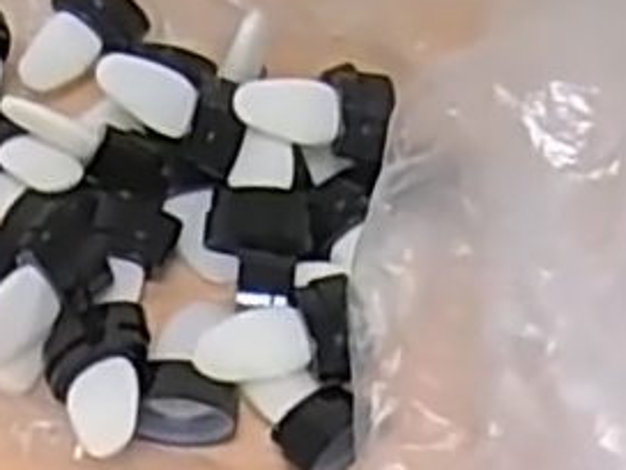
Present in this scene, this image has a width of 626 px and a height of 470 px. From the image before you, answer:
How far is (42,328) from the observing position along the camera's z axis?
16.63 inches

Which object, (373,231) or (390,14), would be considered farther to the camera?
(390,14)

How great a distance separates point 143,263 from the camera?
1.480 ft

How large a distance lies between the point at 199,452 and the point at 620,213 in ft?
0.455

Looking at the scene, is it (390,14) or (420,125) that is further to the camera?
(390,14)

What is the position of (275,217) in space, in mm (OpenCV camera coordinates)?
(-12, -5, 456)

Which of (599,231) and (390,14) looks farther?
(390,14)

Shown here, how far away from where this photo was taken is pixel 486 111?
1.343 ft

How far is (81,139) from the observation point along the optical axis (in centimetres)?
46.4

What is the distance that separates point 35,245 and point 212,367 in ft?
0.209

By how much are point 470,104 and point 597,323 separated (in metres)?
0.071

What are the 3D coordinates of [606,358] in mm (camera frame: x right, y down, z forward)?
(79, 33, 390)

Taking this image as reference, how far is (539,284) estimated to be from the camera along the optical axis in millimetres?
388

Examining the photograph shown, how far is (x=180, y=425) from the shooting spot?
417 millimetres

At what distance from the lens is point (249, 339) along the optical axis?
0.421 meters

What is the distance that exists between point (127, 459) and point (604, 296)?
141mm

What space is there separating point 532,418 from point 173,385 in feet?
0.356

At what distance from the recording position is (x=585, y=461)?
358mm

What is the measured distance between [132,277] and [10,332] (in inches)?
1.73

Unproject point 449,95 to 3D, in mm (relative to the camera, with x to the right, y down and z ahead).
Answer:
(39, -39, 407)

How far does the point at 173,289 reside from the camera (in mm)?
457
